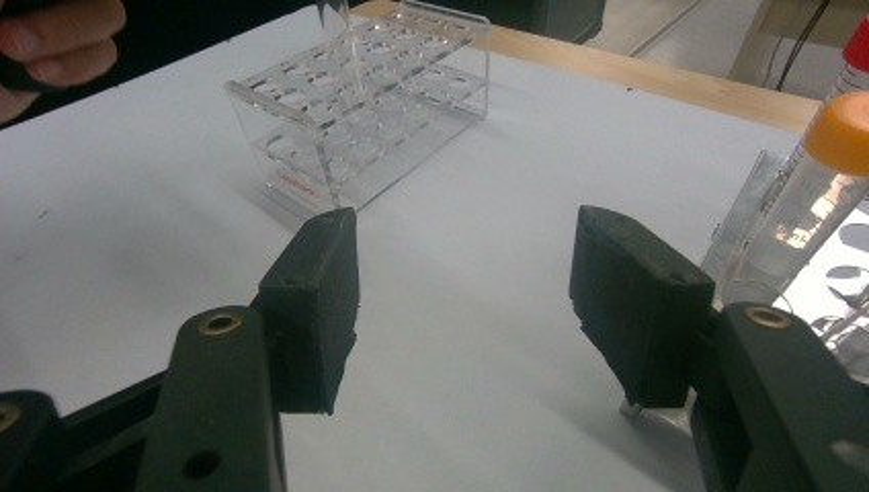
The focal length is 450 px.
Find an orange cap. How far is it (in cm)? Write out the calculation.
Position in the image: (837, 136)
Opposite edges: (837, 97), (837, 169)
Size in the image = 169 − 97 = 72 px
Physical size ≈ 1.8 cm
Depth = focal length × physical size ÷ size in the image = 450 × 1.8 ÷ 72 = 11.2 cm
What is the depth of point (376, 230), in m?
0.269
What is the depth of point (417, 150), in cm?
31.1
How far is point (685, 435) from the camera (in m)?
0.174
